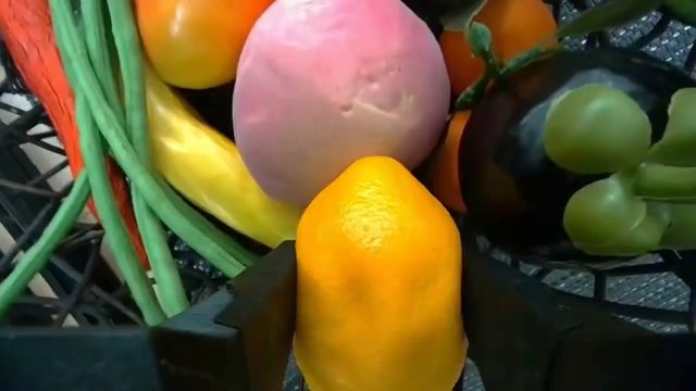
Where is the pink fruit at (337,92) relative to my fingertips, in my own frame? I need it in mm. Return JSON. Positive means right and up and forward.
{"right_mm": -14, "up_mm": 49, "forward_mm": 16}
What's the sideways correction so the jaws line up with the yellow-orange lemon-like fruit at (378,272)? I need it in mm. Return JSON. Count right as positive.
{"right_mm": -3}
